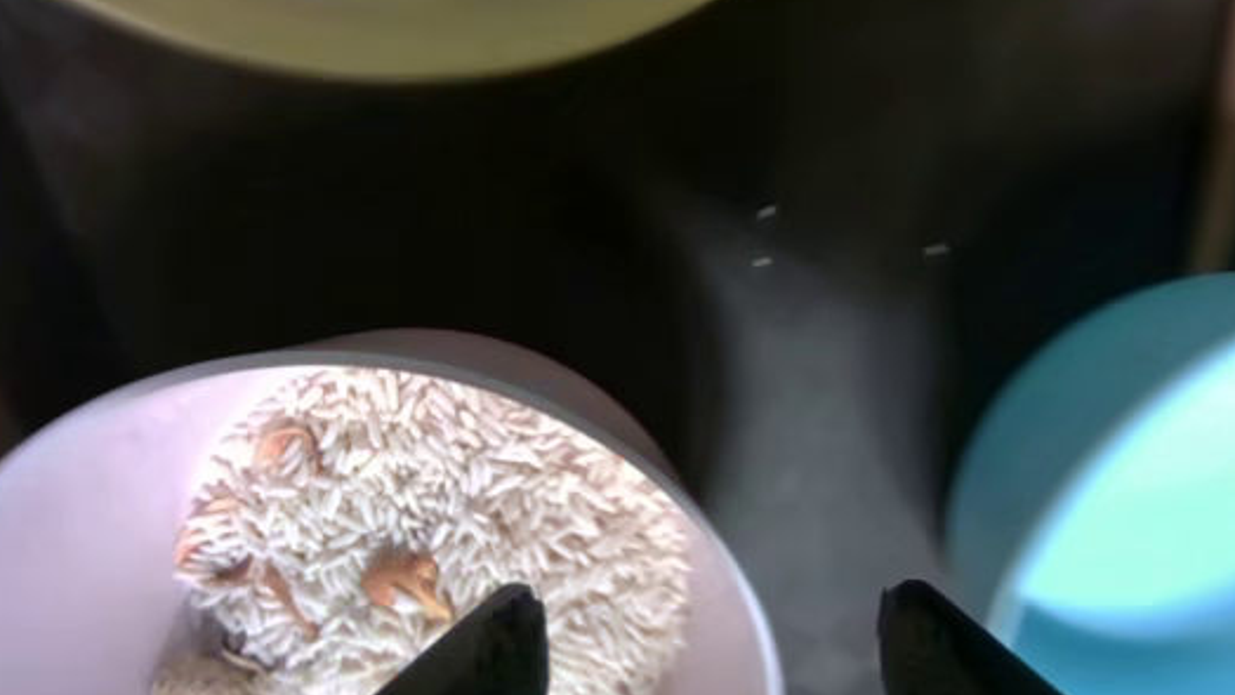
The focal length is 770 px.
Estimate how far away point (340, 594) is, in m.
0.138
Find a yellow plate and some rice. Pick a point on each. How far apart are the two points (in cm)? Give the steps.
Yellow plate: pixel (347, 1), depth ≈ 11.0 cm
Rice: pixel (441, 472), depth ≈ 13.6 cm
Difference across the image ≈ 7.2 cm
Depth difference = 13.6 − 11.0 = 2.6 cm
Distance = √(difference across the image² + depth difference²) = √(7.2² + 2.6²) = 7.7 cm
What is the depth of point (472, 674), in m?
0.069
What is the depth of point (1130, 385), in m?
0.107
